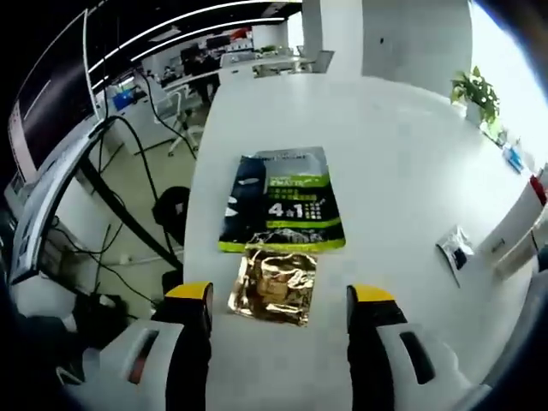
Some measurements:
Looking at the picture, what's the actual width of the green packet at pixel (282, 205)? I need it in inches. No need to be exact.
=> 5 in
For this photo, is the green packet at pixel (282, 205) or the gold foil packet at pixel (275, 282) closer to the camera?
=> the gold foil packet
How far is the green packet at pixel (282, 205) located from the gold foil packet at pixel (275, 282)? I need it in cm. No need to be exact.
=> 8 cm
